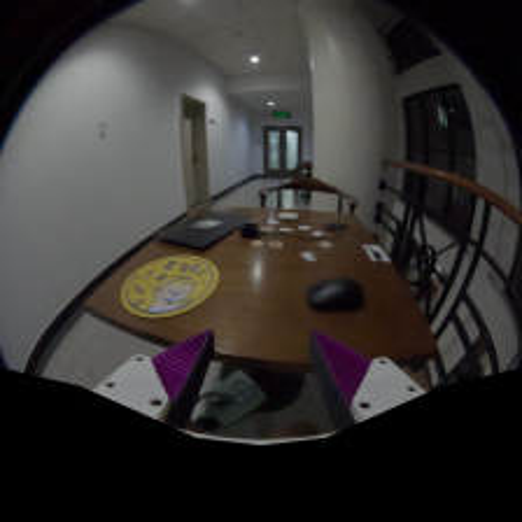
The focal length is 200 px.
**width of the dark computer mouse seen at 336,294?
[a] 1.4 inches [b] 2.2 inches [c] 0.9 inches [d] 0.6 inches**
[b]

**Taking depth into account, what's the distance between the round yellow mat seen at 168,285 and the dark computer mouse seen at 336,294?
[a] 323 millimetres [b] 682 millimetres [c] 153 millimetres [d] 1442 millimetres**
[a]

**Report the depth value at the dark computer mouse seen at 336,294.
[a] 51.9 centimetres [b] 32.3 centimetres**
[b]

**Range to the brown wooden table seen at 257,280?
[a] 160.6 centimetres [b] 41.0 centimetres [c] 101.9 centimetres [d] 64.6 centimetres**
[b]

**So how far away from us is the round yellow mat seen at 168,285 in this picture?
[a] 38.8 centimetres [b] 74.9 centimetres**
[a]

